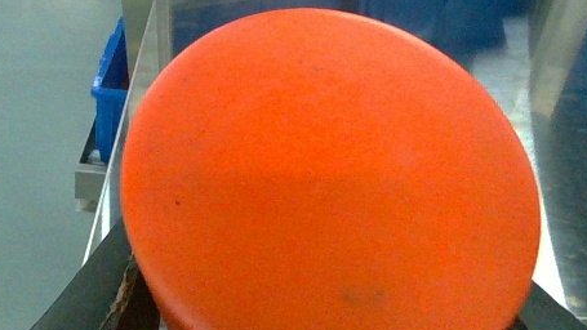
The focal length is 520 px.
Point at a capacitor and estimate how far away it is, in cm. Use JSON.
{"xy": [333, 197], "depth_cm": 6.3}
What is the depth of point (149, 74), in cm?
42.4
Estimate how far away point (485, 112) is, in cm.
6.4
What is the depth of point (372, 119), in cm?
6.4
